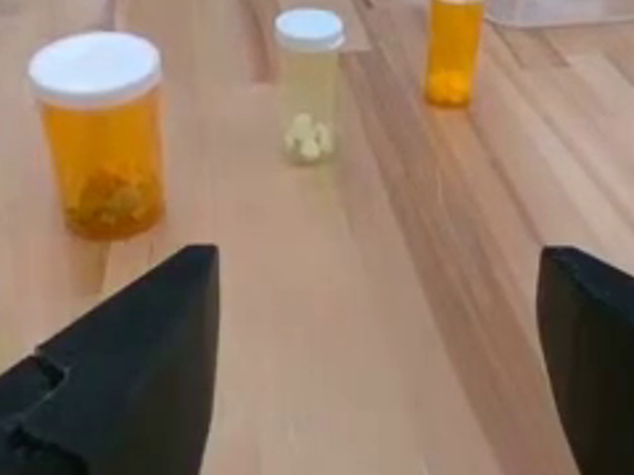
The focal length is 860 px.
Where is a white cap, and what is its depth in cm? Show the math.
Position in the image: (93, 69)
Edges: (30, 69), (159, 69)
Size in pixels = 159 - 30 = 129 px
True size ≈ 4.5 cm
Depth = focal length × true size / size in pixels = 860 × 4.5 / 129 = 30.0 cm
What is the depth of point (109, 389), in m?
0.067
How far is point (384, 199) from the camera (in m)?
0.351
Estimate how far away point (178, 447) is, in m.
0.083
